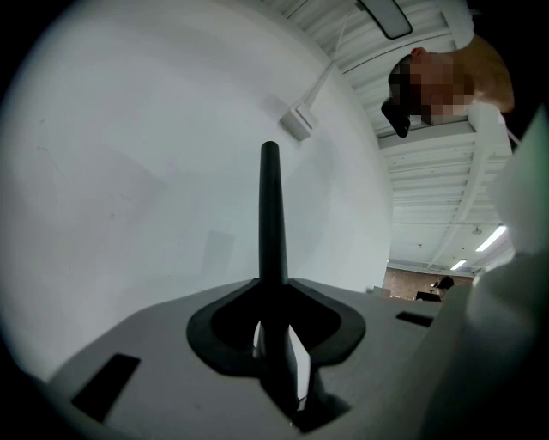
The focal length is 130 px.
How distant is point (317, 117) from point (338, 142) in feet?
0.502

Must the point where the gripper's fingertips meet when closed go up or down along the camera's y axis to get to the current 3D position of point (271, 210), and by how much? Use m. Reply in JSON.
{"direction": "up", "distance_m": 0.059}

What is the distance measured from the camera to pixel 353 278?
1.975 ft

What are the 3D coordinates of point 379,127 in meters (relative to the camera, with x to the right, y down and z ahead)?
(1.278, -1.105, 1.120)

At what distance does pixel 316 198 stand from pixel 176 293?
39.9 cm

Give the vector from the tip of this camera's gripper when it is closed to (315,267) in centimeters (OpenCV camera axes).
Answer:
(11.8, 10.0, 26.7)

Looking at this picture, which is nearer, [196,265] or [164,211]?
[164,211]

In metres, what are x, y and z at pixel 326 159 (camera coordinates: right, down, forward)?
(0.183, -0.209, 0.417)

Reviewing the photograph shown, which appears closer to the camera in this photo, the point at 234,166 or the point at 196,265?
the point at 196,265

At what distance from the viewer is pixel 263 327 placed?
88 mm

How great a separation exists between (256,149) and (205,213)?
0.552 feet

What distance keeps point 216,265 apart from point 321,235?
0.311 metres

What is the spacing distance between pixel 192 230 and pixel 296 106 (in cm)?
36.6

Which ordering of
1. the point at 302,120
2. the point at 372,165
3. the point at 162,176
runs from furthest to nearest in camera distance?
1. the point at 372,165
2. the point at 302,120
3. the point at 162,176

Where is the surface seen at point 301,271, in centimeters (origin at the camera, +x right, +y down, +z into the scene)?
(7.5, 14.6, 33.9)

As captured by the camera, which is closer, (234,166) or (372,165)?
(234,166)

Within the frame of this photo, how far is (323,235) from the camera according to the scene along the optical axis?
0.402 meters

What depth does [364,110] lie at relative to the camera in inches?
40.11

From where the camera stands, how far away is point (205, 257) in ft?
0.657

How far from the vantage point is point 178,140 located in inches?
6.65

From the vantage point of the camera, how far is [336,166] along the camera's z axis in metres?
0.462

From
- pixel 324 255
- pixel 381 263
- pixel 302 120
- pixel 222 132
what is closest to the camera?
pixel 222 132

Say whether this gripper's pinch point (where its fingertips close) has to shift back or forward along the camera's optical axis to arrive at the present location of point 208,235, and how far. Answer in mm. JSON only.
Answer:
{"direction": "forward", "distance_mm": 94}

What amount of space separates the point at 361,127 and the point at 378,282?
1.588m

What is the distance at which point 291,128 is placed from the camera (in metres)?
0.304

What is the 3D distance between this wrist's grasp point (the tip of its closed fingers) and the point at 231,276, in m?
0.156

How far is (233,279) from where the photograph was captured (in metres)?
0.228
